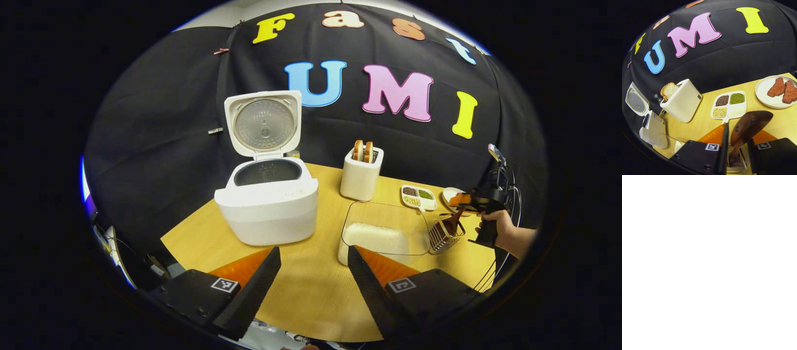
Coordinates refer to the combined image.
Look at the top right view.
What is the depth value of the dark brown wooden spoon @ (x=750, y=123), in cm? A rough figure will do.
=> 5
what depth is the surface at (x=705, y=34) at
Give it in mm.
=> 388
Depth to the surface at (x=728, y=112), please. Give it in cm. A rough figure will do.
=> 28
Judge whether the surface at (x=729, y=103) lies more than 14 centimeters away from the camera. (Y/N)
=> Y
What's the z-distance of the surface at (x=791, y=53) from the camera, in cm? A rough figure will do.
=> 28
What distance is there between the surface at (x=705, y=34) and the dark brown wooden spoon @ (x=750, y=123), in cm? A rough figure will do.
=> 54
